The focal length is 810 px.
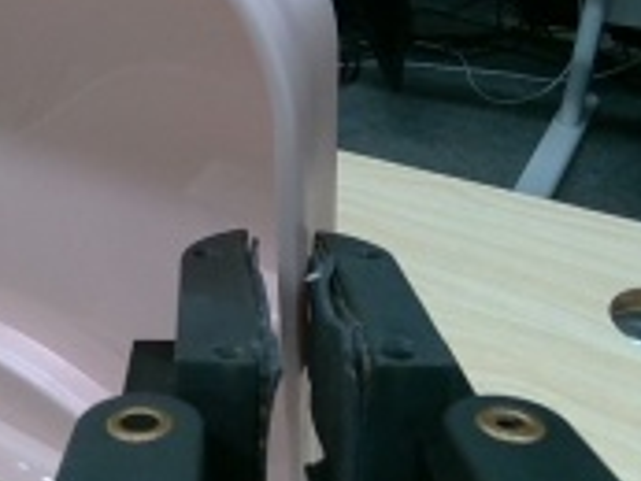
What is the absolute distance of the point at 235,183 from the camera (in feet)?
0.42

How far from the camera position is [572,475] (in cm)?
6.5

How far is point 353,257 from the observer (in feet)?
0.33

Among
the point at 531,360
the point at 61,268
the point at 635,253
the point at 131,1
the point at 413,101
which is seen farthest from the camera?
the point at 413,101

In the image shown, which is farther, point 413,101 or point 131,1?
point 413,101

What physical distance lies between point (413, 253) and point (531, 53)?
5.727ft

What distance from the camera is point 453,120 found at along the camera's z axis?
6.129 feet

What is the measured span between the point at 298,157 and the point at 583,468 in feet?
0.14

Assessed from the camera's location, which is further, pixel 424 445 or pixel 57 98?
pixel 57 98

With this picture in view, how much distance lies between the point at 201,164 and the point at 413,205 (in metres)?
0.41

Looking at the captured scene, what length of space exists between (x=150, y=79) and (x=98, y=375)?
3.68 inches

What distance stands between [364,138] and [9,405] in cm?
164.3

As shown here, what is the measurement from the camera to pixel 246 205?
13.1 cm

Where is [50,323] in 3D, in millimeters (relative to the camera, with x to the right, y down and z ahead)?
(-67, 21, 193)

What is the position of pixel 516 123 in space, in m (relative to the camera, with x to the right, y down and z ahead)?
(0.424, -0.258, 1.854)

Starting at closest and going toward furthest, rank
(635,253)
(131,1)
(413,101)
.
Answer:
(131,1)
(635,253)
(413,101)

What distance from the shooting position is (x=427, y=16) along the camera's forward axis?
225.4 cm

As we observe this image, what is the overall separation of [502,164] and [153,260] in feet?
5.35

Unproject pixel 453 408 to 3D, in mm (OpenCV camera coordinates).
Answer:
(11, 15, 73)

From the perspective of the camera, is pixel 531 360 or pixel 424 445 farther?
pixel 531 360

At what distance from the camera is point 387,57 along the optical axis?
5.717 feet

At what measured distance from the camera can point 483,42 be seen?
2.16m

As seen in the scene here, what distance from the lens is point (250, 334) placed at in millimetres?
80
